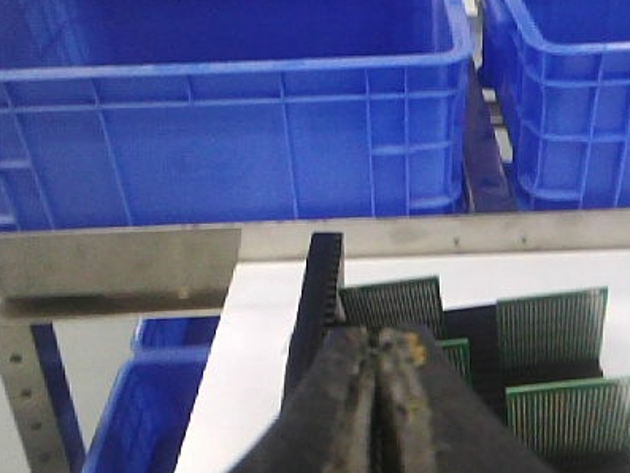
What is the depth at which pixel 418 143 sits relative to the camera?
1.988 feet

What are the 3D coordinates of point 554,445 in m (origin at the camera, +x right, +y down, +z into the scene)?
(0.122, 0.106, 0.395)

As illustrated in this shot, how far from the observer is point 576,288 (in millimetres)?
598

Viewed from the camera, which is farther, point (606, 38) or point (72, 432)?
point (72, 432)

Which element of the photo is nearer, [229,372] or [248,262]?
[229,372]

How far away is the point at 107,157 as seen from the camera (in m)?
0.623

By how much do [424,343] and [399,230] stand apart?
532 millimetres

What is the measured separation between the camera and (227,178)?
63.4 cm

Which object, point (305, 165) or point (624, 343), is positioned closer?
point (624, 343)

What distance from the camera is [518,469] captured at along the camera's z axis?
8.0cm

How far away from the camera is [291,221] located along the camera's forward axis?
0.650m

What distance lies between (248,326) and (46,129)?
8.45 inches

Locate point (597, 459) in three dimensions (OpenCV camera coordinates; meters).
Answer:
(0.146, 0.115, 0.399)

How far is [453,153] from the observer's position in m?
0.621

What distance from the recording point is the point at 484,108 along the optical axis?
77.3cm

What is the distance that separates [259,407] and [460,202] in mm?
260

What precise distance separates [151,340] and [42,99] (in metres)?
0.612

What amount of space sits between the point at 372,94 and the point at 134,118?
181mm

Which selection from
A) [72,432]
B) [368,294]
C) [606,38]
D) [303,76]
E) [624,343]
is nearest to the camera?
[368,294]

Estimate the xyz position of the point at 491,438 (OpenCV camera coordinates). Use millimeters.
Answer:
(20, 23, 87)

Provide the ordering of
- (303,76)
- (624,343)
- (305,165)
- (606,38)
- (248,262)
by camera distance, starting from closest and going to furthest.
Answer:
(624,343)
(303,76)
(305,165)
(248,262)
(606,38)

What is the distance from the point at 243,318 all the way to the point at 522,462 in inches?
20.54

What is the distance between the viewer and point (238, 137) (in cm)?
60.8
